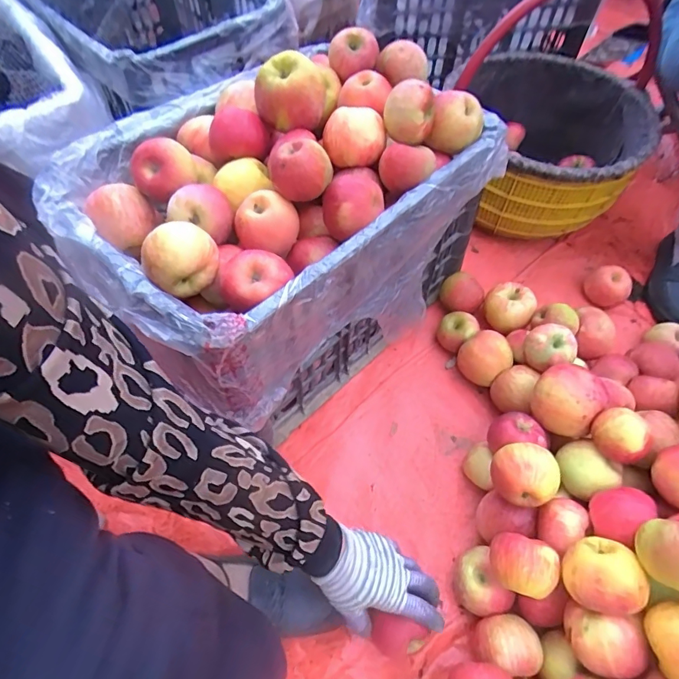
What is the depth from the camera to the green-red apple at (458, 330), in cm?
74.5
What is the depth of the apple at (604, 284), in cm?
79.7
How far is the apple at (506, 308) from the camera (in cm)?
75.1
